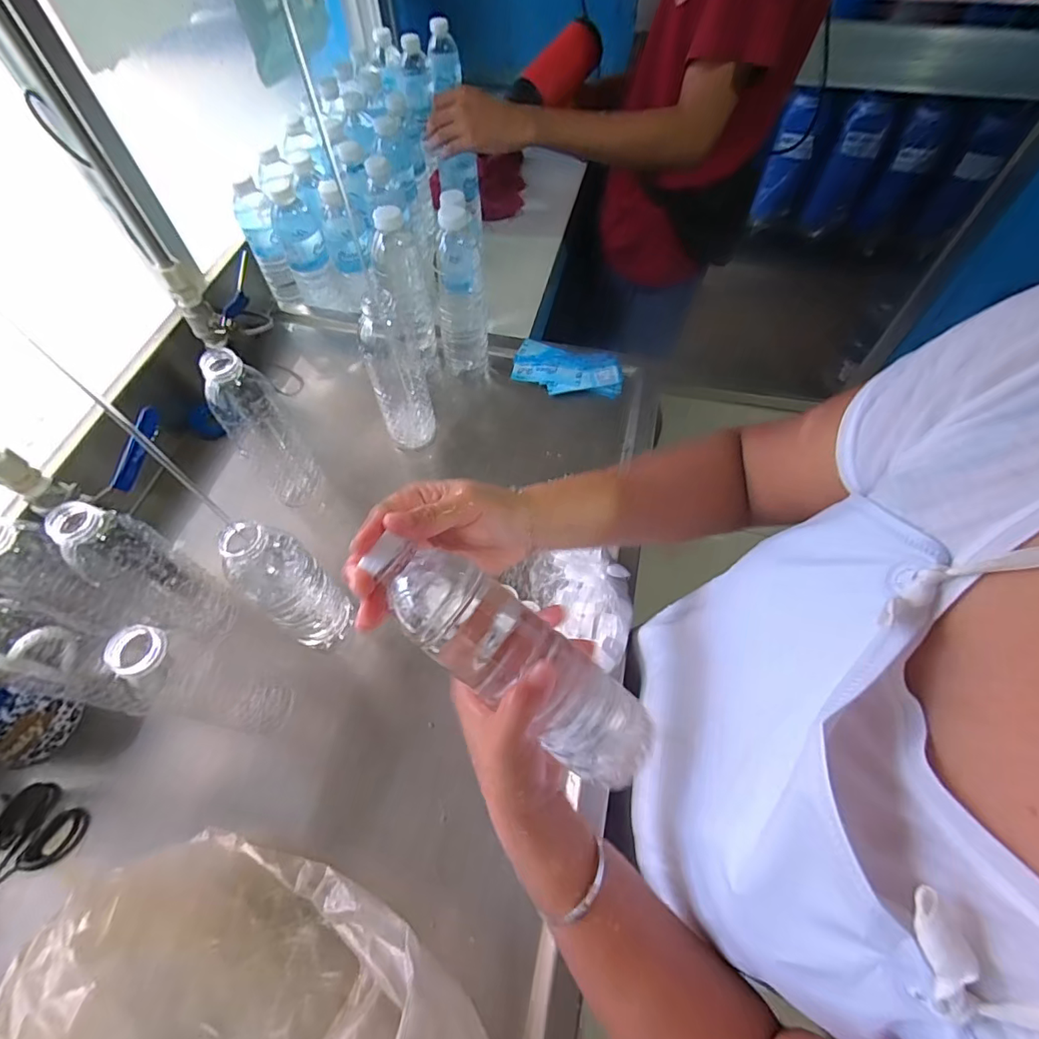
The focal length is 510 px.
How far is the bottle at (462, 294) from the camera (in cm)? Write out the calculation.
Endpoints: (455, 189), (466, 374)
True size ~ 23.3 cm
Size in pixels = sqrt((466 - 455)**2 + (374 - 189)**2) = 185 px
Distance = focal length * true size / size in pixels = 510 * 23.3 / 185 = 64.2 cm
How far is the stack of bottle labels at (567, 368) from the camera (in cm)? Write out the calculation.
Endpoints: (512, 362), (623, 382)
True size ~ 15.6 cm
Size in pixels = sqrt((623 - 512)**2 + (382 - 362)**2) = 113 px
Distance = focal length * true size / size in pixels = 510 * 15.6 / 113 = 70.4 cm
